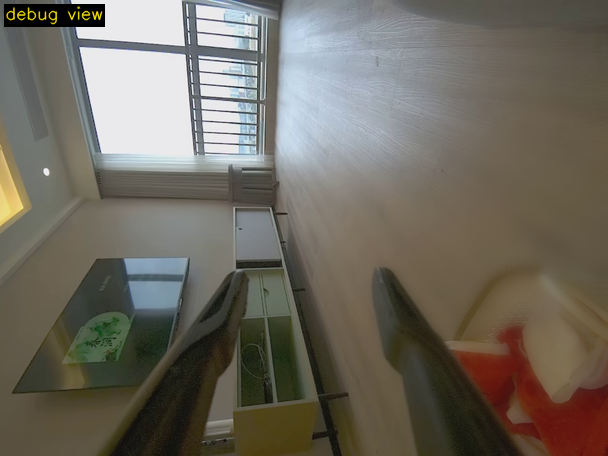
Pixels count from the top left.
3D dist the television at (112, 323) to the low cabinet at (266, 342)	3.7 feet.
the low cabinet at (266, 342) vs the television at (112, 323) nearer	The low cabinet.
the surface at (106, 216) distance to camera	11.4 feet.
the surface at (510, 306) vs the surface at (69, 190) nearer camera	The surface at (510, 306).
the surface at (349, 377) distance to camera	4.6 feet.
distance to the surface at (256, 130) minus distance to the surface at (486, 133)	10.7 feet.
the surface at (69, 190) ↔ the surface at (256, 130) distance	7.7 feet.
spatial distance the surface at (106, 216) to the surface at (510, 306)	13.0 feet.
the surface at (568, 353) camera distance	1.2 feet.
